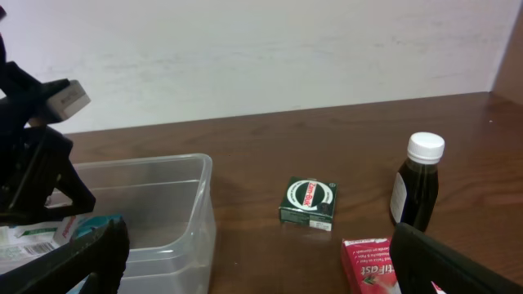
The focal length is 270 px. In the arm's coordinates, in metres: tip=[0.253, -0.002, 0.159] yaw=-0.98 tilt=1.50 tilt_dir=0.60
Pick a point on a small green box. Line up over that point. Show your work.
Small green box: at (309, 199)
Spot straight below the gripper: below the image
Offset right in the image ~ 0.041 m
Offset up in the image ~ 0.185 m
Image right, in the arm's axes = (cos(yaw), sin(yaw)) = (cos(-0.98), sin(-0.98)) = (0.557, -0.830)
Image up, in the arm's axes = (-sin(yaw), cos(yaw)) = (0.830, 0.557)
Move = offset right * image right + offset up * image up = 0.041 * (0.557, -0.830) + 0.185 * (0.830, 0.557) = (0.176, 0.069) m
New position = tip + move = (0.253, -0.002) + (0.176, 0.069) = (0.429, 0.067) m
Distance to move = sqrt(0.176**2 + 0.069**2) = 0.189 m
Lined up before moving (within 0.02 m)? 0.189 >= 0.02, so no
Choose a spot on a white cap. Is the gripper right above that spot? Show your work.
White cap: at (426, 148)
Spot straight below the gripper: below the image
Offset right in the image ~ 0.148 m
Offset up in the image ~ 0.151 m
Image right, in the arm's axes = (cos(yaw), sin(yaw)) = (cos(-0.98), sin(-0.98)) = (0.557, -0.830)
Image up, in the arm's axes = (-sin(yaw), cos(yaw)) = (0.830, 0.557)
Move = offset right * image right + offset up * image up = 0.148 * (0.557, -0.830) + 0.151 * (0.830, 0.557) = (0.208, -0.039) m
New position = tip + move = (0.253, -0.002) + (0.208, -0.039) = (0.461, -0.041) m
Distance to move = sqrt(0.208**2 + (-0.039)**2) = 0.212 m
Lined up (within 0.02 m)? 0.212 >= 0.02, so no
